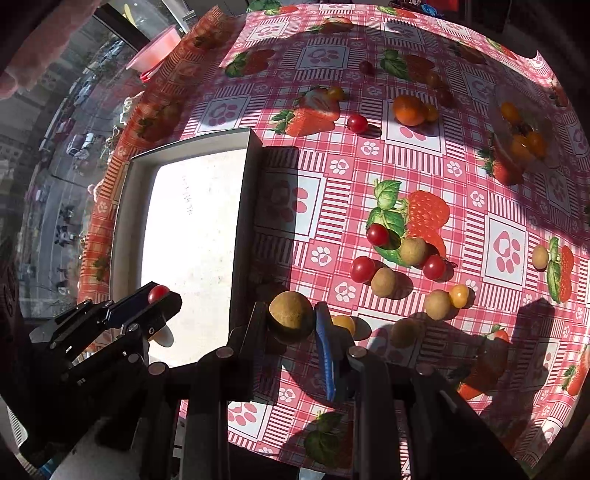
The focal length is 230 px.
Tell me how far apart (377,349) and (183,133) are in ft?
1.237

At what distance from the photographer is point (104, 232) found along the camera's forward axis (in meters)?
0.266

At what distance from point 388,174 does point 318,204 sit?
0.079 m

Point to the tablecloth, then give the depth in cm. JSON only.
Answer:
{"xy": [406, 155], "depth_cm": 19.9}

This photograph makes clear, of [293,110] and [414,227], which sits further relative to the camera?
[293,110]

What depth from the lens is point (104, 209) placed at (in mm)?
259

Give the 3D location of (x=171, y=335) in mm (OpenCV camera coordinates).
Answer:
(-149, 105, 245)

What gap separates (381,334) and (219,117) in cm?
33.3

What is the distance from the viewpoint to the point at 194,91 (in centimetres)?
29.6

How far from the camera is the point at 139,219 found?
10.99 inches

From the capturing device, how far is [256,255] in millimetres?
229

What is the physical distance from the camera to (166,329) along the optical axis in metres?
0.248

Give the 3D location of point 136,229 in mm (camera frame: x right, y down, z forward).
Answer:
(-224, -34, 277)

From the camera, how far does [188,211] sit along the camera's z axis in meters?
0.254

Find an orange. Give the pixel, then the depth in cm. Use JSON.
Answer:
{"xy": [408, 110], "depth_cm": 17.5}

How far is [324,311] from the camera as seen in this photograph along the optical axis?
109mm

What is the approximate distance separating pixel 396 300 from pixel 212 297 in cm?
18.7

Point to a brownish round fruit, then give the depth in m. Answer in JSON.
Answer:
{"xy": [290, 314], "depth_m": 0.107}

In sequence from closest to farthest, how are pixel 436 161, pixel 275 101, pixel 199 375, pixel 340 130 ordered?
pixel 199 375
pixel 436 161
pixel 340 130
pixel 275 101

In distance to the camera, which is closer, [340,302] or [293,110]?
[340,302]
